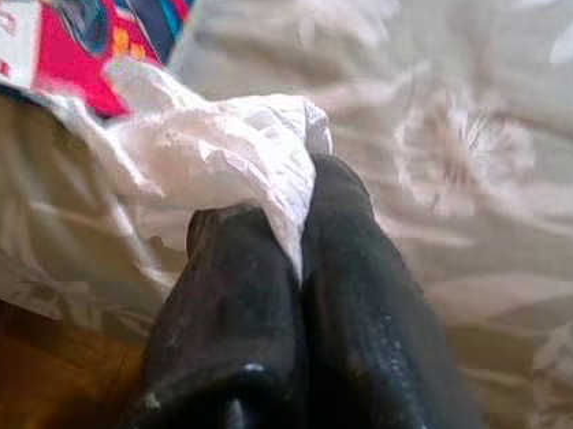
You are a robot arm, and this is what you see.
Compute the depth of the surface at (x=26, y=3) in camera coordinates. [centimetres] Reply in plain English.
Looks like 25.0 cm.

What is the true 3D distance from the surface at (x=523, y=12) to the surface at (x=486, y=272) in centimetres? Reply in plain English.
About 12.4 cm, straight-line.

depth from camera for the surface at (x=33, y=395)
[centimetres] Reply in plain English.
63.9 cm or so.

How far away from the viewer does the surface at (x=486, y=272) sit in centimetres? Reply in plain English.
The camera is 23.9 cm from the surface at (x=486, y=272).

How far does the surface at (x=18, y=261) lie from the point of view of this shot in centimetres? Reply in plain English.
It's roughly 29.1 cm from the lens.

